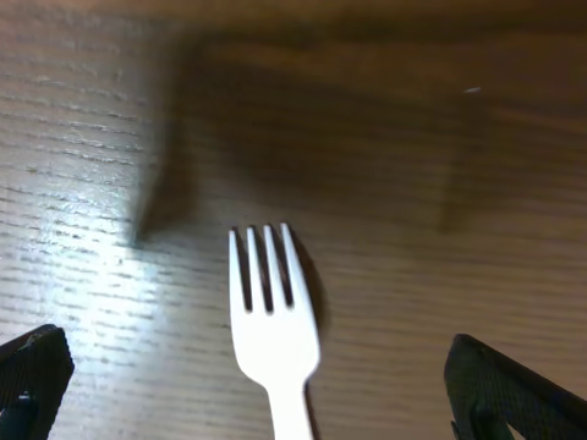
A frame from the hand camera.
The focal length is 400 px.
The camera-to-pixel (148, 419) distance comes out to 13.8 centimeters.
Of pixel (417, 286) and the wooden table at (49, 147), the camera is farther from pixel (417, 286).
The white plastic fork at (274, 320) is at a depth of 12.0 centimeters.
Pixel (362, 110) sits 10.9 centimeters from the camera.
